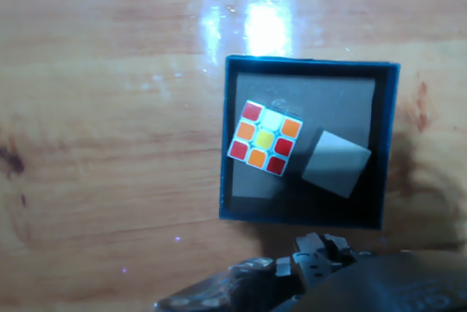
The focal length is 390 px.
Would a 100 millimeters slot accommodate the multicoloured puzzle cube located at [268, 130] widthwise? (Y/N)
Y.

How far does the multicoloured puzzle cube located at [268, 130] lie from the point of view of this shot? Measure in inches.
Roughly 14.0 inches.

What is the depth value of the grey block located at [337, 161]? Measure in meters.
Roughly 0.362 meters.

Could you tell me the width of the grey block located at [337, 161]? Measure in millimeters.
Roughly 47 millimeters.

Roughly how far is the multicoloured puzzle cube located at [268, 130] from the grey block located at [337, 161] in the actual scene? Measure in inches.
Roughly 2.8 inches.

